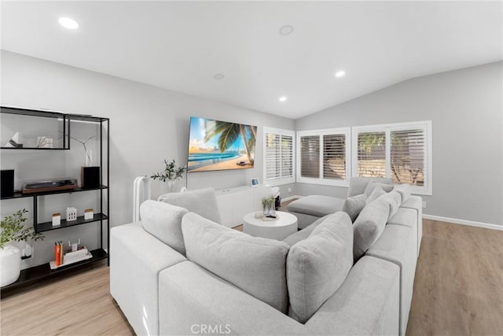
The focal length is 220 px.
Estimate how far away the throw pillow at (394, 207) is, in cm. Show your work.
Edge pixels: (382, 195), (390, 220)
True size ≈ 24.3 cm
Size in the image = sqrt((390 - 382)^2 + (220 - 195)^2) = 26 px
Distance = focal length * true size / size in the image = 220 * 24.3 / 26 = 205.6 cm
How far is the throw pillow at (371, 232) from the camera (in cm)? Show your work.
Edge pixels: (388, 202), (354, 255)
True size ≈ 39.5 cm
Size in the image = sqrt((388 - 354)^2 + (255 - 202)^2) = 63 px
Distance = focal length * true size / size in the image = 220 * 39.5 / 63 = 137.9 cm
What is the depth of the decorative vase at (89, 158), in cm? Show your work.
Edge pixels: (89, 149), (89, 166)
True size ≈ 20.6 cm
Size in the image = 166 - 149 = 17 px
Distance = focal length * true size / size in the image = 220 * 20.6 / 17 = 266.6 cm
